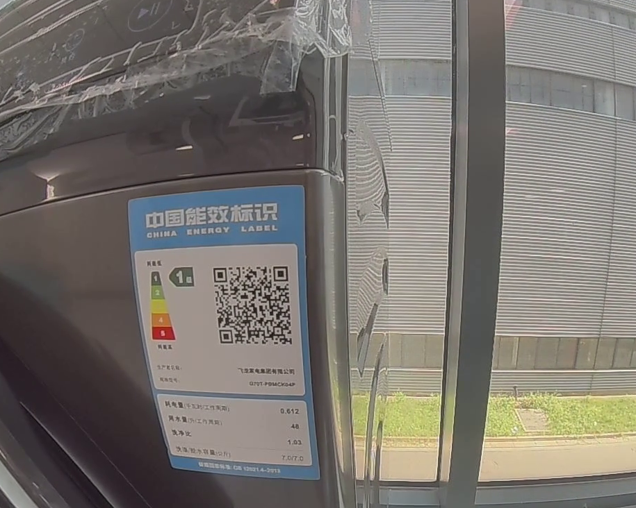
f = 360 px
camera to point [122, 205] distance pls
I need it in mm. Roughly is fine.
=> 129
Would point [334, 357] be more than 310 mm from the camera in this shot?
=> no
Determine whether point [571, 57] is positioned at a distance of less than 340 mm from the camera.
=> no
How much deeper does point [603, 172] sit in the image than point [225, 476], in mm? Roughly is fine.
=> 515
